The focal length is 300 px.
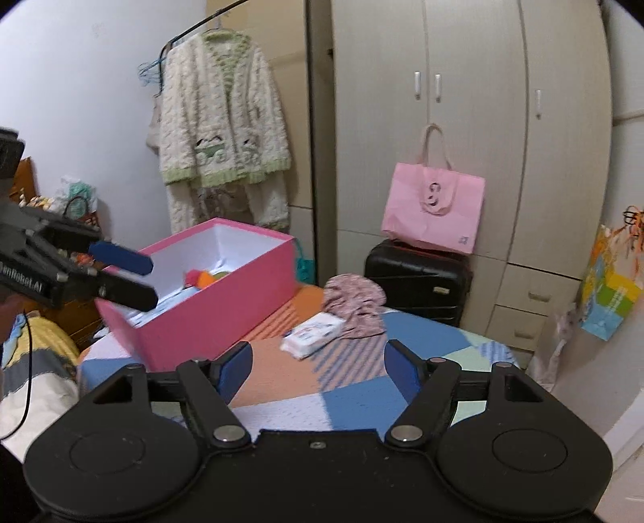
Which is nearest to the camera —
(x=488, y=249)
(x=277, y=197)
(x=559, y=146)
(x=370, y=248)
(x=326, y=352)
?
(x=326, y=352)

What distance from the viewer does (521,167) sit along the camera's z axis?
0.787 meters

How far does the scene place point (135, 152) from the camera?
4.239ft

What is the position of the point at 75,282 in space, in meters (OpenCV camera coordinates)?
(-0.134, 0.002, 0.127)

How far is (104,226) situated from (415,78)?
1584mm

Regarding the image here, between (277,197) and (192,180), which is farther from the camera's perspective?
(277,197)

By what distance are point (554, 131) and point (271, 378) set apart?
3.563 feet

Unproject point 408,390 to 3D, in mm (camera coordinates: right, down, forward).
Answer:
(35, 42, 105)

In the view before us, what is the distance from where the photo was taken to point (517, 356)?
1087 mm

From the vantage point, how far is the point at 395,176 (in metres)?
0.964

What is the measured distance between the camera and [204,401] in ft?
0.221

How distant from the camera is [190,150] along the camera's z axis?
92.6 centimetres

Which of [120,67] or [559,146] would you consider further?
[120,67]

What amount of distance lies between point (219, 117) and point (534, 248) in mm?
1257

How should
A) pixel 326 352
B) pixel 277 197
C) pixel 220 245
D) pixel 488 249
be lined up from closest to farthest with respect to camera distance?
pixel 326 352 → pixel 220 245 → pixel 488 249 → pixel 277 197

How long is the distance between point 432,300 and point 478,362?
1.866ft

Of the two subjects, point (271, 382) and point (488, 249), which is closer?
point (271, 382)

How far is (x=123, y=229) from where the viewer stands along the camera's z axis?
54.26 inches

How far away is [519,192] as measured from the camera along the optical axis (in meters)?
0.829

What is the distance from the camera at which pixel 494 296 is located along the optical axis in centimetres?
103.7

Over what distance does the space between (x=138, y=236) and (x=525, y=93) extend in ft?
6.254

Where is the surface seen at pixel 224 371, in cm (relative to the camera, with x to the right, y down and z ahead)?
(-3.4, 3.4, 10.4)

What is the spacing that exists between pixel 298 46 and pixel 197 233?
3.480 ft
